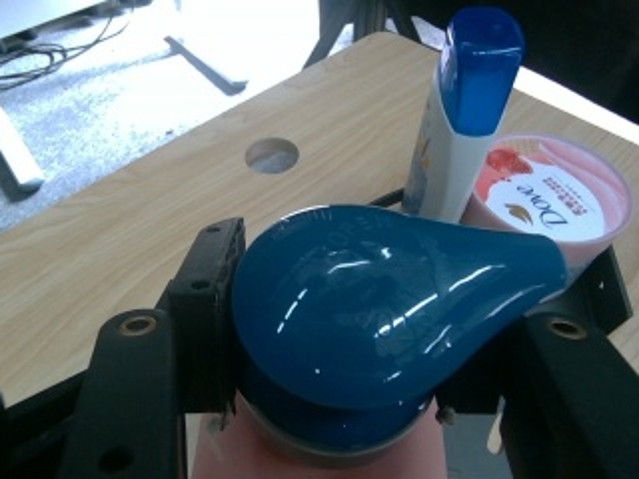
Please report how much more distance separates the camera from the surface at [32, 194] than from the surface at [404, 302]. 110.9 cm behind.
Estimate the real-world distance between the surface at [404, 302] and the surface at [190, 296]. About 3.6 cm.
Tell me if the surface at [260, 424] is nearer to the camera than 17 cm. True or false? True.
